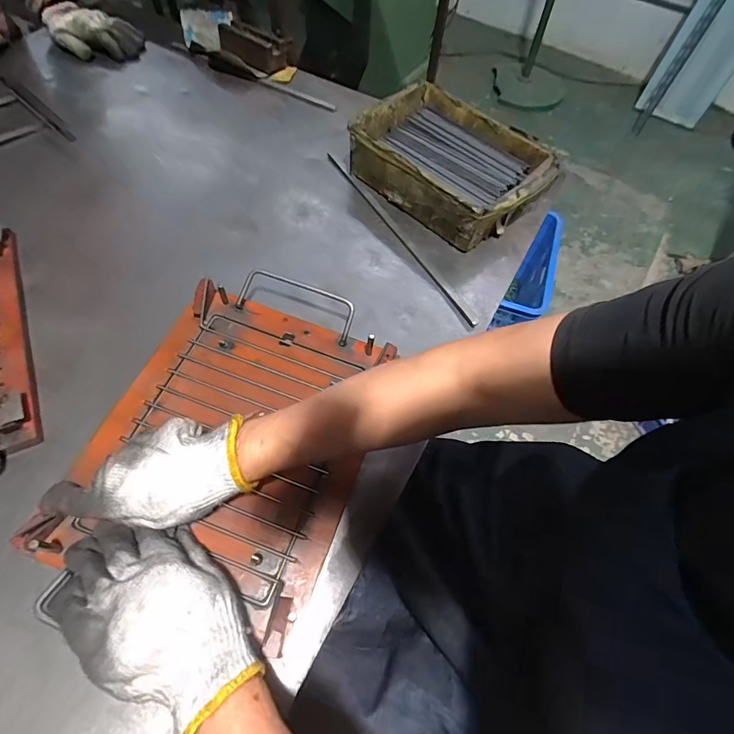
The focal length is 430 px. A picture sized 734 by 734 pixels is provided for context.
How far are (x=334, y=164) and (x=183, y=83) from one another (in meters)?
0.29

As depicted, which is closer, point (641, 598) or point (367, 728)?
point (641, 598)

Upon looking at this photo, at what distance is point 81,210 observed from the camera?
55.4 centimetres

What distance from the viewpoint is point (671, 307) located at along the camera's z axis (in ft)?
0.79

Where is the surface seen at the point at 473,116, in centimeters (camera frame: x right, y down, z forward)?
(15.4, -36.2, 61.9)

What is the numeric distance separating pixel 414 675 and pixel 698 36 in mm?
2622

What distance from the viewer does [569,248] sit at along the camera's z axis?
160.0cm

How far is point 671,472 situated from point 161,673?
346mm

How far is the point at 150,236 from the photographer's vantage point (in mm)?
523

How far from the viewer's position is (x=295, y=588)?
0.36 metres

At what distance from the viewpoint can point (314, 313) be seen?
0.52m

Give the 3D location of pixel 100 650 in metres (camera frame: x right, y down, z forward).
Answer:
(-0.176, 0.188, 0.283)

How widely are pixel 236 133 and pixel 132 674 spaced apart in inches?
26.46

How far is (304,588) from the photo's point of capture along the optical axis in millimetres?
366

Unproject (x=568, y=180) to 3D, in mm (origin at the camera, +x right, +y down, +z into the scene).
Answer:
(788, -732, 1677)

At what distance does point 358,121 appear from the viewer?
592 mm

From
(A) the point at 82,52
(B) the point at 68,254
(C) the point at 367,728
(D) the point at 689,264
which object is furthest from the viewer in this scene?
(D) the point at 689,264

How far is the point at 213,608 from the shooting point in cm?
30.4

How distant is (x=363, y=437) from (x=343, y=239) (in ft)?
1.06

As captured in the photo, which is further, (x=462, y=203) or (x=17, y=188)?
(x=17, y=188)

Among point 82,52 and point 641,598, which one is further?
point 82,52

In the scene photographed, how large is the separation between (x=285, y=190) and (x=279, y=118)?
0.17 m

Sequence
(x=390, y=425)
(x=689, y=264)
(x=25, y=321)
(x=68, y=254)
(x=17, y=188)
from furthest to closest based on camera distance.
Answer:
(x=689, y=264), (x=17, y=188), (x=68, y=254), (x=25, y=321), (x=390, y=425)
